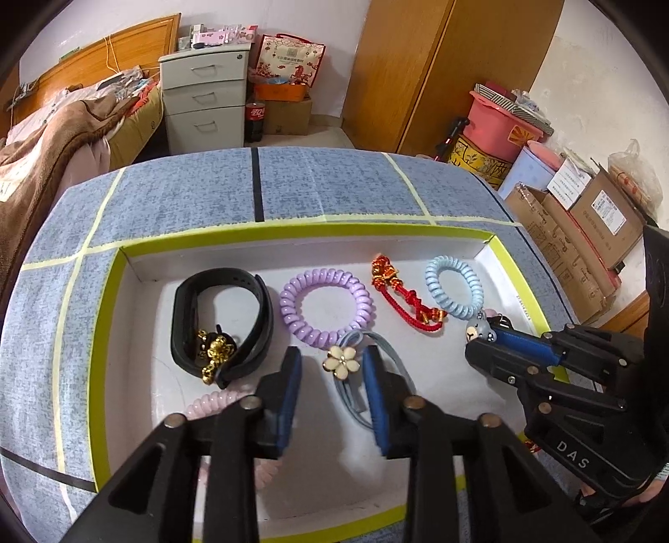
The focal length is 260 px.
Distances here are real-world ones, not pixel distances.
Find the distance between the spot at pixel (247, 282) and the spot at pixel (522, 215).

roughly 0.696 m

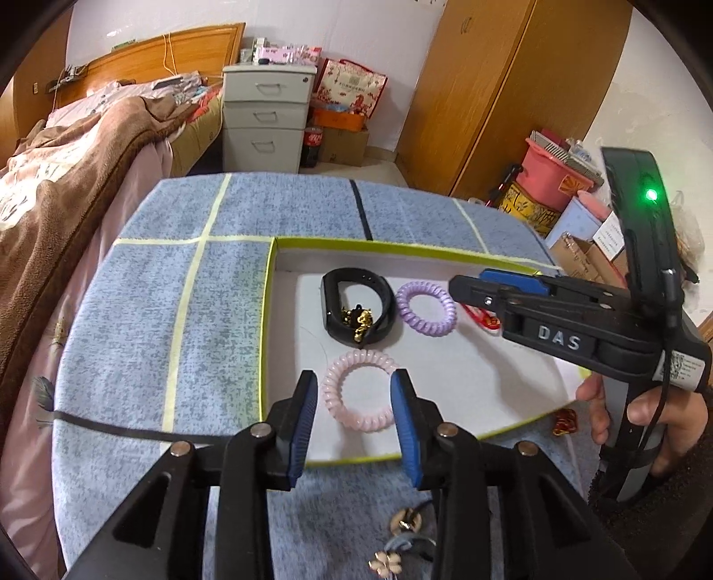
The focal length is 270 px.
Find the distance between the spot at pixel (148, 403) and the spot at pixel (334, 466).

roughly 0.118 m

